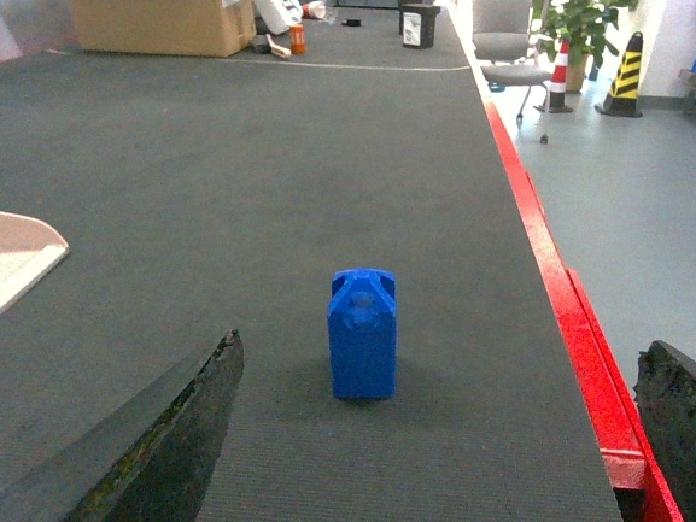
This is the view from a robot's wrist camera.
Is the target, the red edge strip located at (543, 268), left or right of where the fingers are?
right

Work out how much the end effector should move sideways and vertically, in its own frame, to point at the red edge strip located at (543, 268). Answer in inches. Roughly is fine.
6 to the right, then 8 down

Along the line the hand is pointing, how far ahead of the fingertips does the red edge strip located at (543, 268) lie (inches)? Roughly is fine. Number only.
14

